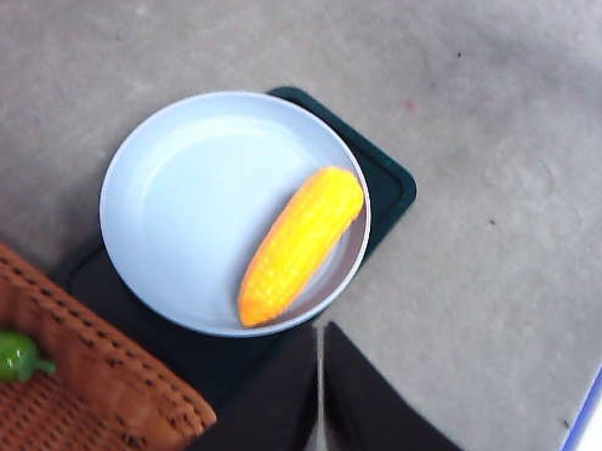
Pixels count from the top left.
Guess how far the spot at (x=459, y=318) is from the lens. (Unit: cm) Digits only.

43.5

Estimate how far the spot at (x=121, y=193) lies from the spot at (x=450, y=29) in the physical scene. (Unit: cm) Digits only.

37.6

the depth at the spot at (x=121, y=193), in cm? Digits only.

43.3

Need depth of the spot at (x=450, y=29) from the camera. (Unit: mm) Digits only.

574

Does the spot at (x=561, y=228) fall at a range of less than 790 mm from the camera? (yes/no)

yes

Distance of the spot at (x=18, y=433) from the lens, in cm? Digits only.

35.5

